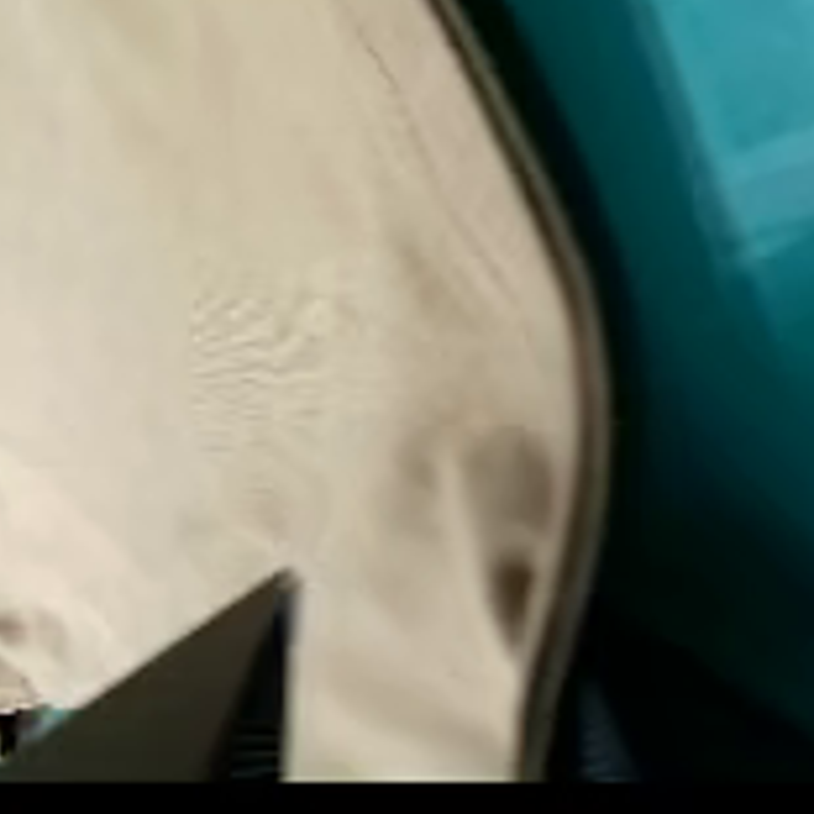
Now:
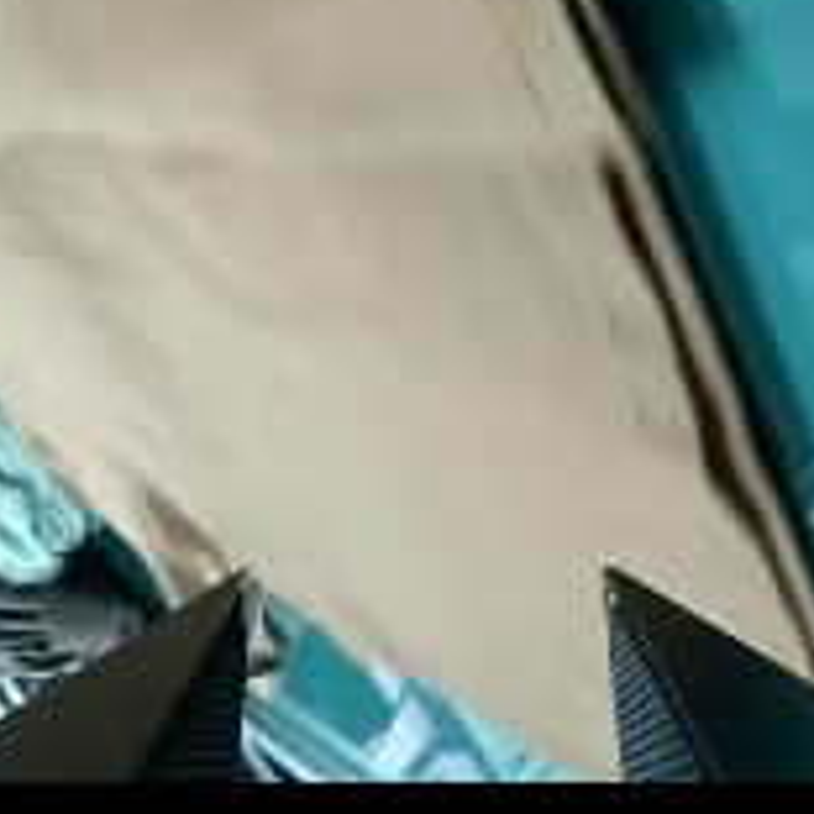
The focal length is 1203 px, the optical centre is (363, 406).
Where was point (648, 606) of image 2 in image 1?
on the gripper
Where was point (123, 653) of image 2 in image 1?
on the gripper
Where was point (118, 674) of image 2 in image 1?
on the gripper
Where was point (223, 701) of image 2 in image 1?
on the gripper
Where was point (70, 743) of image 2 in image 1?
on the gripper
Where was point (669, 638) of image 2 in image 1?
on the gripper
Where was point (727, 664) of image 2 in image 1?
on the gripper
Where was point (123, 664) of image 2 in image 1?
on the gripper
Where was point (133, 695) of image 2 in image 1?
on the gripper
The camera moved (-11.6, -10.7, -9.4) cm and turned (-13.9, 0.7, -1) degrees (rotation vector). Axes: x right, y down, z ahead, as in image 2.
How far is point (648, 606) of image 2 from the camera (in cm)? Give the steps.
Same point in image 1: it moves with the camera, so can't triangulate
Estimated depth ≈ 17.7 cm
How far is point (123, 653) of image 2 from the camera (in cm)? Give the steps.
Same point in image 1: it moves with the camera, so can't triangulate
Estimated depth ≈ 16.1 cm
